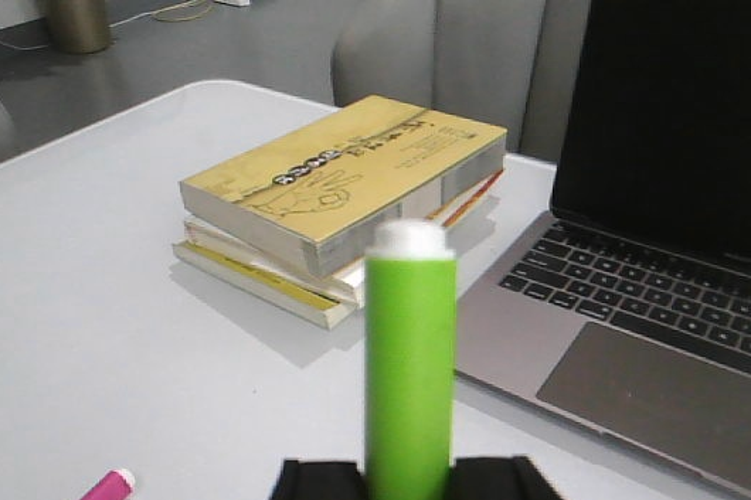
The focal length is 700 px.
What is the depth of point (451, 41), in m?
0.925
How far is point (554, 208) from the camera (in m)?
0.572
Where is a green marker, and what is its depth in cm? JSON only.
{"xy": [410, 265], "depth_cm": 9.8}
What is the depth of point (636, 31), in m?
0.488
